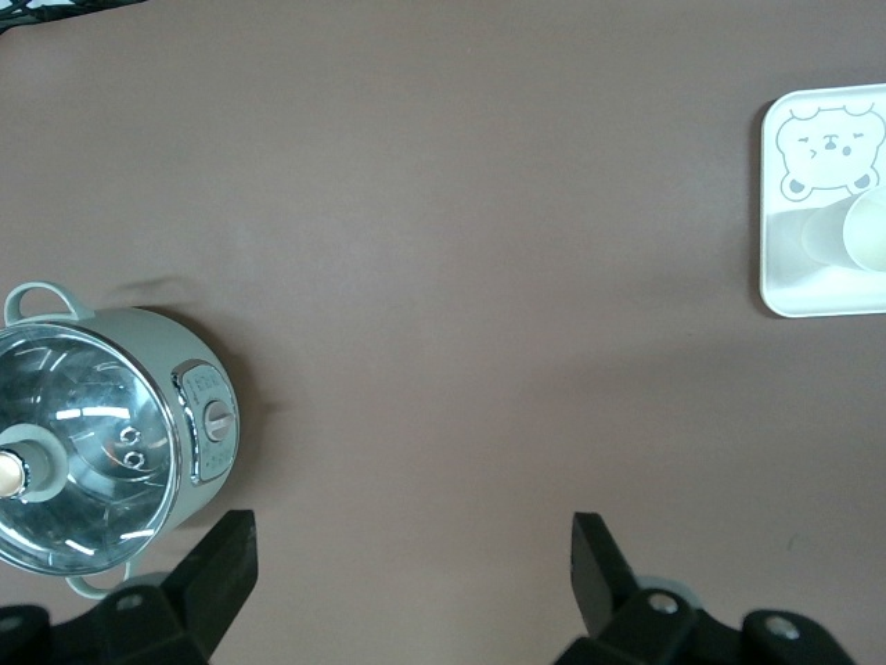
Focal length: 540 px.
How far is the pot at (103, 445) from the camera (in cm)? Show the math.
Physical size ≈ 25.0 cm
Edges: (119, 309), (119, 563)
Size in the image = 563 − 309 = 254 px
Distance from the camera = focal length × physical size / size in the image = 540 × 25.0 / 254 = 53.1 cm
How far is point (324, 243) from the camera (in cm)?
58.2
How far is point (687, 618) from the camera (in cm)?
10.2
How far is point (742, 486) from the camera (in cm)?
57.9
